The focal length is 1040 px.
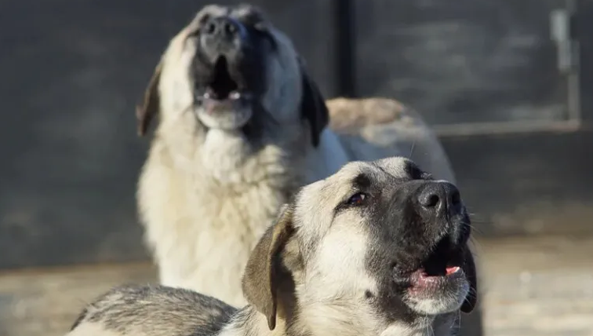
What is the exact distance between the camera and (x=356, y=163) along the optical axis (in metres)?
3.95

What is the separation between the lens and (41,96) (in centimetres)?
1027

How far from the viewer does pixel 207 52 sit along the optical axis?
5.39 meters

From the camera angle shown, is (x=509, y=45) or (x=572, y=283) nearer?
(x=572, y=283)

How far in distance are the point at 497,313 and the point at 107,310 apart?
165 inches

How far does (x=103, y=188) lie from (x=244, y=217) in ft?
17.5

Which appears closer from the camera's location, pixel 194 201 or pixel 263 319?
pixel 263 319

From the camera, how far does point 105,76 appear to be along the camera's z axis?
10284 mm

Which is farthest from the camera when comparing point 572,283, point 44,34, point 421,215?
point 44,34

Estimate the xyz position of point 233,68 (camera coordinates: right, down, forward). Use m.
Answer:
(-0.33, -0.51, 5.39)

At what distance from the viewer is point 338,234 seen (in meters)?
3.68

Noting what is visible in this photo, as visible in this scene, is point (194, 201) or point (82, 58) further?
point (82, 58)

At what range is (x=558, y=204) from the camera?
10.8m

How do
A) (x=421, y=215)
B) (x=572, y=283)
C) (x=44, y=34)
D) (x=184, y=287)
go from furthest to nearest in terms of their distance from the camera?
(x=44, y=34)
(x=572, y=283)
(x=184, y=287)
(x=421, y=215)

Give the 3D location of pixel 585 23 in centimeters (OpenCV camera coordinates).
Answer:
(300, -150, 1076)

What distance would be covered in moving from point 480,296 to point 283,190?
3.87 ft

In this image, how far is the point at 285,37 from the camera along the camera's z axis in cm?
580

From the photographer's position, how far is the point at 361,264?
11.7ft

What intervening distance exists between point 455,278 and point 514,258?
649 cm

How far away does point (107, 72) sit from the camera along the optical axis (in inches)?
405

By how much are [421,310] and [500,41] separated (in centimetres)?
776

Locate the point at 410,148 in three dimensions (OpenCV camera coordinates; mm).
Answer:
(646, -109, 5887)

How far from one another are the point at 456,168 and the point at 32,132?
4299mm
